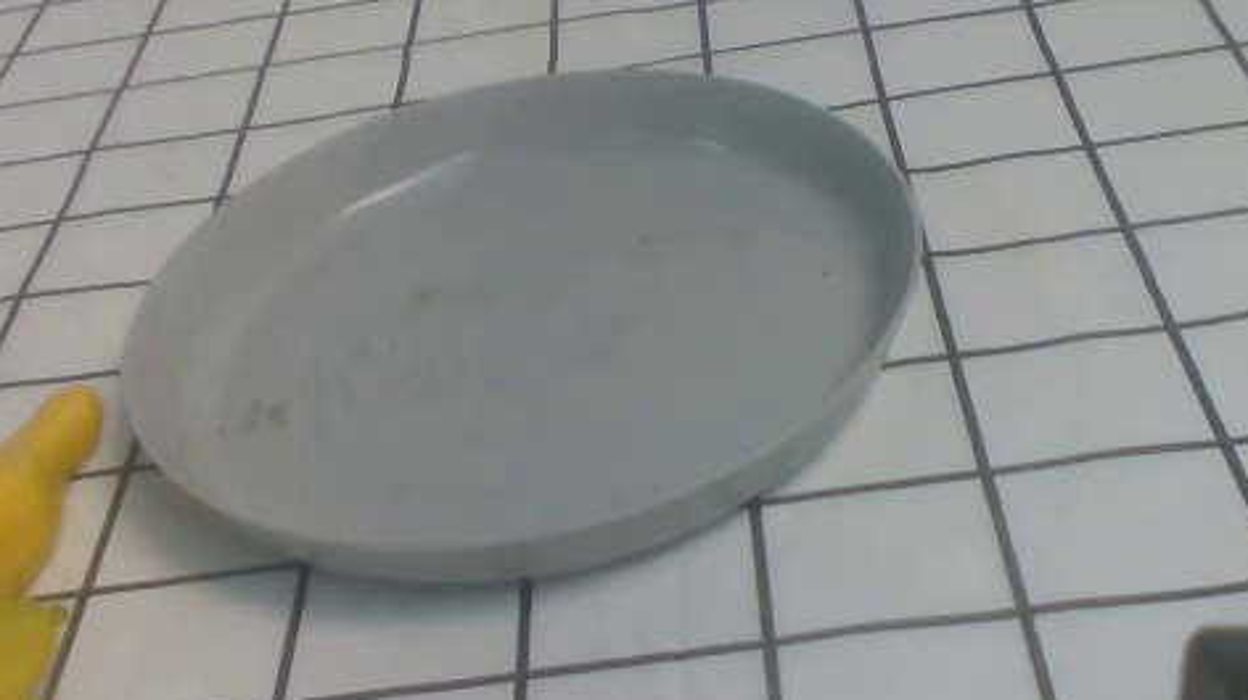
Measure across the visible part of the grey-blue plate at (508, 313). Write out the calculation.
True size ≈ 18.7 cm
Edge pixels: (121, 381), (918, 278)
Apparent size = √((918 − 121)² + (381 − 278)²) = 804 px
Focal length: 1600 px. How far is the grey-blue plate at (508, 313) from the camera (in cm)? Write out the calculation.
Depth = focal length × true size / apparent size = 1600 × 18.7 / 804 = 37.2 cm
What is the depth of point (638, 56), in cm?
50.6
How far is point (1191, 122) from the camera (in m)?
0.430
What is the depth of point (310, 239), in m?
0.434
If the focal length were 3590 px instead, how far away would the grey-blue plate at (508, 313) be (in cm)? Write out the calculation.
Depth = focal length × true size / apparent size = 3590 × 18.7 / 804 = 83.5 cm
